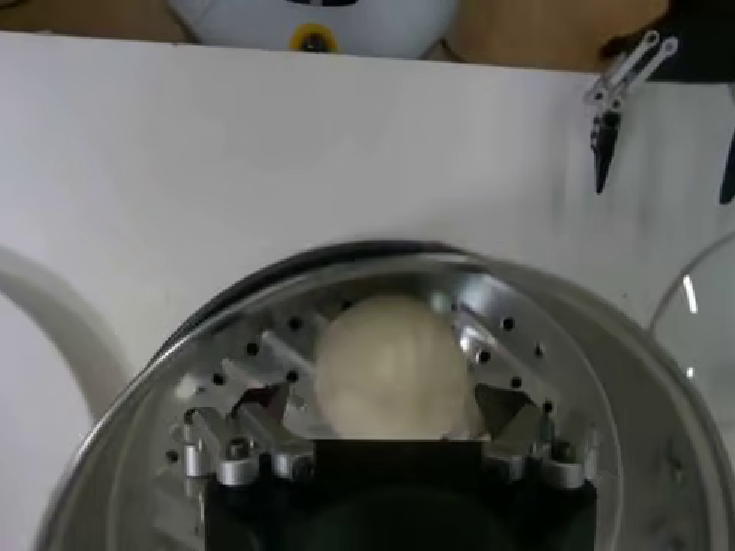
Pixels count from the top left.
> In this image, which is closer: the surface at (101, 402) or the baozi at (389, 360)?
baozi at (389, 360)
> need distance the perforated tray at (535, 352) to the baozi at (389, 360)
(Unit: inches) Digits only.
4.1
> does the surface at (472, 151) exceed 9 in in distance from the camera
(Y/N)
Y
